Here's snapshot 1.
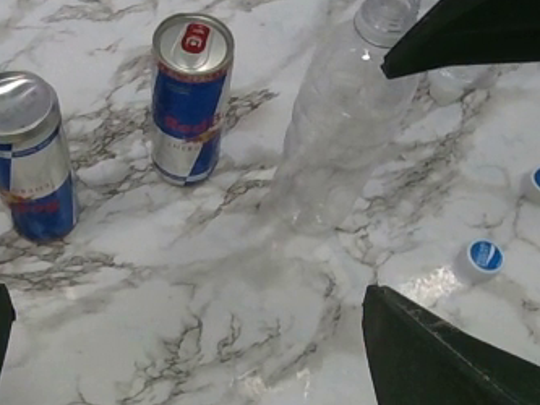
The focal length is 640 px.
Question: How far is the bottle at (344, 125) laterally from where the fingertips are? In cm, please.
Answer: 8.4 centimetres to the right

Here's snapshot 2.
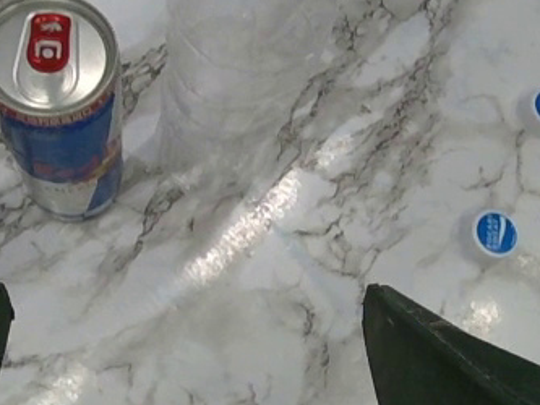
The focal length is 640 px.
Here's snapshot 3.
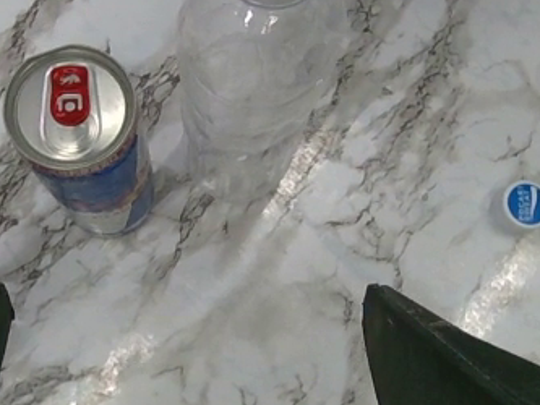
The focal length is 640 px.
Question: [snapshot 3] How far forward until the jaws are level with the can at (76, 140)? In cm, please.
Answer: about 9.6 centimetres

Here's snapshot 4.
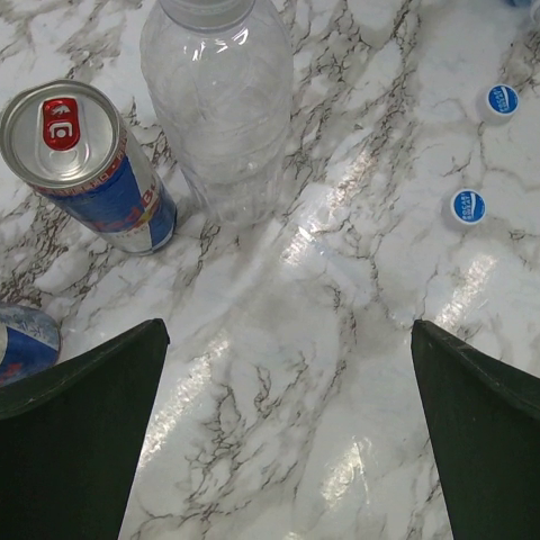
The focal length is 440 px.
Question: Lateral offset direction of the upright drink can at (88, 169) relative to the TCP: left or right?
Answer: left

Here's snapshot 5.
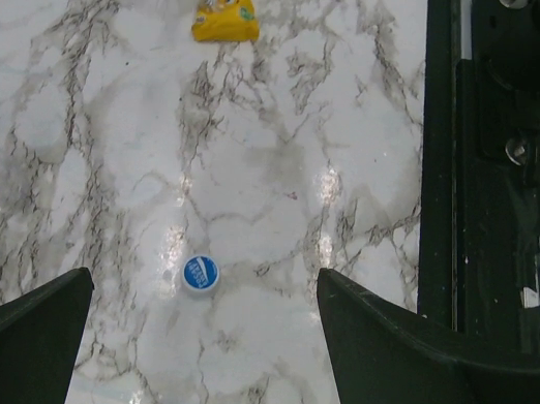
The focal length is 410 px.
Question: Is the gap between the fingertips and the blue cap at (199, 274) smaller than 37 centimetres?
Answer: yes

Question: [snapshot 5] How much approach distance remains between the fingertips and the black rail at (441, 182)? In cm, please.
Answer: about 17.6 centimetres

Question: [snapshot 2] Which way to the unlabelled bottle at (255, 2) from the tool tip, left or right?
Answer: right

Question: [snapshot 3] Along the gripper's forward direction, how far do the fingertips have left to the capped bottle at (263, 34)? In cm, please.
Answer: about 9.1 centimetres

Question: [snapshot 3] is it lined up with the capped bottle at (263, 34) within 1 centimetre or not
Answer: no

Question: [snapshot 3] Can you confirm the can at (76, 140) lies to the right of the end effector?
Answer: no

